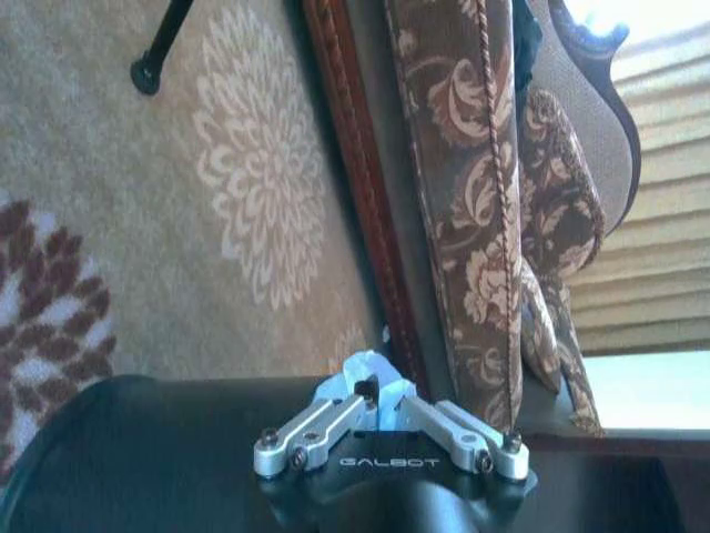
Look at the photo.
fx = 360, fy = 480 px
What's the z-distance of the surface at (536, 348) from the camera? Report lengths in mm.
1238 millimetres

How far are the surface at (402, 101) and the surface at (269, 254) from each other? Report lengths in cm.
35 centimetres

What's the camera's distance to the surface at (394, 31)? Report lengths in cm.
66 centimetres

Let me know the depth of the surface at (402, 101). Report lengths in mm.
737 millimetres

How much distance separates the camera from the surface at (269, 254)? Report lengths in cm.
70 centimetres

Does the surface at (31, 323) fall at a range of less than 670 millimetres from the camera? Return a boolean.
true

